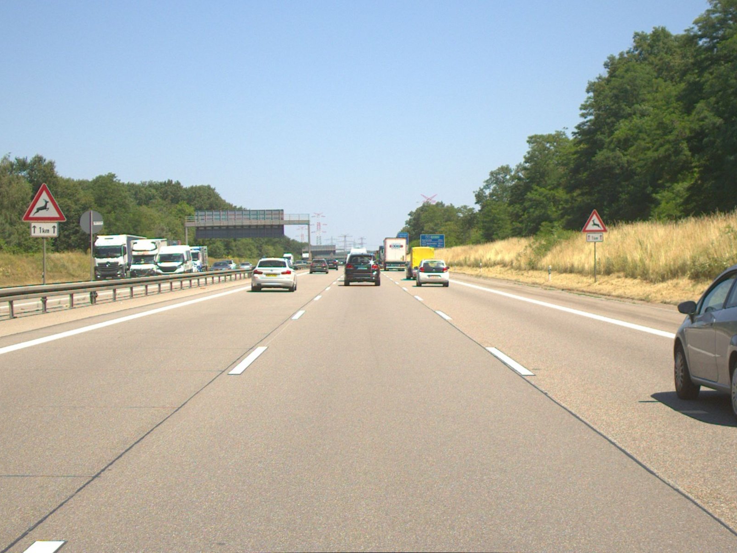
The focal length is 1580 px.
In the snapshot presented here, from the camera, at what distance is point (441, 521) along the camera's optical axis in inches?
355

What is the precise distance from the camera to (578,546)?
835 cm

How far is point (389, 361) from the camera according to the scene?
73.5ft

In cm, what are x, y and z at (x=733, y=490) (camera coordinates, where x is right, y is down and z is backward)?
(236, 137, -1019)

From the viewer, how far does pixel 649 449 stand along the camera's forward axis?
1238cm

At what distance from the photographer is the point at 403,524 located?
889 cm

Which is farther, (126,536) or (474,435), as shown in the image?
(474,435)

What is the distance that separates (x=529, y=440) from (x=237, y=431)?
254cm

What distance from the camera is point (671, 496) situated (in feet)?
32.8

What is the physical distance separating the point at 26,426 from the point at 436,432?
360cm

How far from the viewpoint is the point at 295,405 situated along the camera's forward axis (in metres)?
15.8

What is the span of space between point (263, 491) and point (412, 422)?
169 inches

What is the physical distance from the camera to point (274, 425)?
45.9 feet

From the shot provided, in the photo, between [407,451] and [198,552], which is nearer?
[198,552]

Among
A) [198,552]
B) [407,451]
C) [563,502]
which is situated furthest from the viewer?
[407,451]

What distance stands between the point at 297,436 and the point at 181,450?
124 cm

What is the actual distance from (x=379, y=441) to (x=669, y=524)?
417cm

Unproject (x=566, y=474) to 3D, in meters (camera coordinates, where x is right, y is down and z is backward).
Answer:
(1.37, 1.36, -10.94)

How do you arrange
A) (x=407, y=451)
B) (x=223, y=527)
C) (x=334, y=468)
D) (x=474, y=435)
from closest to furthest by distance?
(x=223, y=527)
(x=334, y=468)
(x=407, y=451)
(x=474, y=435)

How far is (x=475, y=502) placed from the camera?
9.75 m

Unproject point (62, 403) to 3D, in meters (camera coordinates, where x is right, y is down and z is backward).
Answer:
(-3.08, 1.27, -15.89)

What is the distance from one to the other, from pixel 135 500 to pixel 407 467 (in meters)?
2.30

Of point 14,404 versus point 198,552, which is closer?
point 198,552
